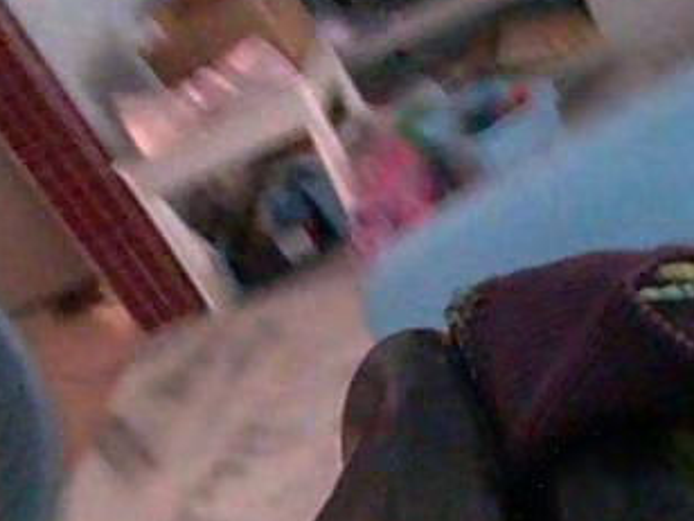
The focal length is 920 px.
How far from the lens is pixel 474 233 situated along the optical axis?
0.45 m

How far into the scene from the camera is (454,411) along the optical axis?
70 millimetres

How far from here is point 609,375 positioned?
6.4 cm

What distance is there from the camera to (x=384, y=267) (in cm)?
44.7

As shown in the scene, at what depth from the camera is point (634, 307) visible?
64mm

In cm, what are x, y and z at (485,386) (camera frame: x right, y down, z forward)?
(1.1, 1.0, 7.2)

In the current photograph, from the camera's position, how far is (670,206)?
44.2 cm

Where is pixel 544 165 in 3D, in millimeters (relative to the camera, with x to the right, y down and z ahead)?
(96, -45, 441)

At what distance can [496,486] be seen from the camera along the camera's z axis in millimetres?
64

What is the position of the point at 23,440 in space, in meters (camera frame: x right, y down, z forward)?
(-0.158, 0.090, 0.461)

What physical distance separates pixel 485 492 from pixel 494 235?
389 millimetres

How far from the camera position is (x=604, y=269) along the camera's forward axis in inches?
2.72

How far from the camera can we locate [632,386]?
2.53 inches
